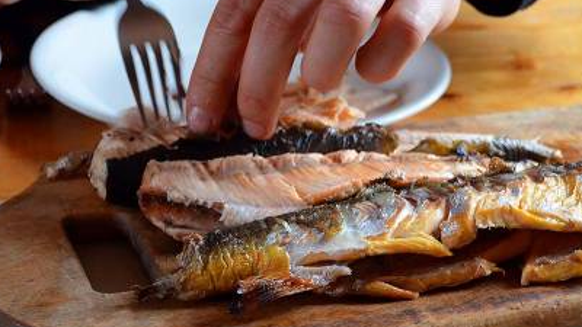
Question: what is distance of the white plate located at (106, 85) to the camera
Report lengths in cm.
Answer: 89.8 cm

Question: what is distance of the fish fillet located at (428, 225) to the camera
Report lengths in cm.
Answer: 67.3 cm

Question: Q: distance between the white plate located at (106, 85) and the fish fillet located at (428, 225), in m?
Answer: 0.297 m

